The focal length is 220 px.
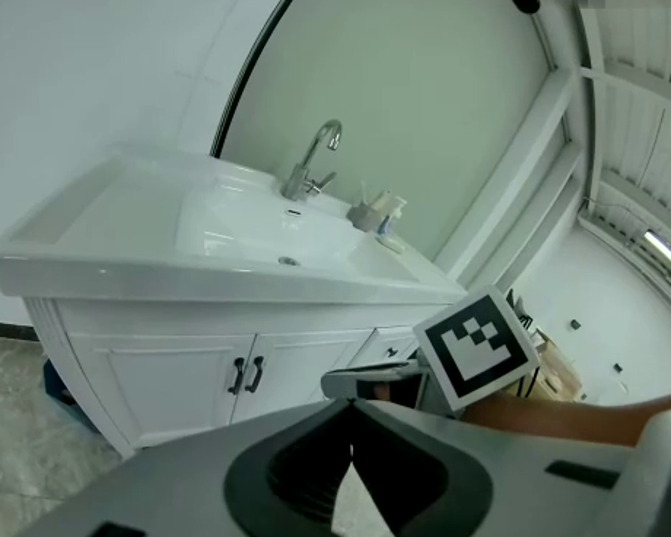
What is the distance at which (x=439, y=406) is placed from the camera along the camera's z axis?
0.122m

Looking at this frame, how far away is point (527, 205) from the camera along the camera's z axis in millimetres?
1921

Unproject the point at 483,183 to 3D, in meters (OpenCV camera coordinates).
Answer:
(1.087, -0.664, 1.411)

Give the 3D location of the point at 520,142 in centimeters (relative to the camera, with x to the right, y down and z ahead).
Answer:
(133.5, -98.0, 122.6)

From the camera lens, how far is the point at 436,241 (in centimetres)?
156.9

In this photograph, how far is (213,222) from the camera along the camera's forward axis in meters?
0.538

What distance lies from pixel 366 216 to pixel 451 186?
0.856 m

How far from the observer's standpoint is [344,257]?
31.81 inches

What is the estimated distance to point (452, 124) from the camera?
1006 mm

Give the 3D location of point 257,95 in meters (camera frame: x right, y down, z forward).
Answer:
(-0.263, -0.581, 0.630)

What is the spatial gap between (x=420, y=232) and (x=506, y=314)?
55.55 inches

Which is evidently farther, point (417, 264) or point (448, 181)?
point (448, 181)

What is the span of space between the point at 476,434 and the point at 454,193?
5.199 feet

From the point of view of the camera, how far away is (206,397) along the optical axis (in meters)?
0.395

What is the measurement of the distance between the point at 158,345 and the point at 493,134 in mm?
1883

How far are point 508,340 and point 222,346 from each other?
15.11 inches

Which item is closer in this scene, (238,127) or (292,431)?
(292,431)

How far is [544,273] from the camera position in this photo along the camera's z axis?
9.967ft

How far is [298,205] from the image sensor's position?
0.685 m

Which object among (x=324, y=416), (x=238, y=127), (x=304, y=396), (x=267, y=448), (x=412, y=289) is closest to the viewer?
(x=267, y=448)

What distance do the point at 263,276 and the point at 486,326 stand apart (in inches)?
9.11

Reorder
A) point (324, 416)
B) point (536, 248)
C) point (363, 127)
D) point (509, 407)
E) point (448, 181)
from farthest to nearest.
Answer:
point (536, 248) → point (448, 181) → point (363, 127) → point (509, 407) → point (324, 416)
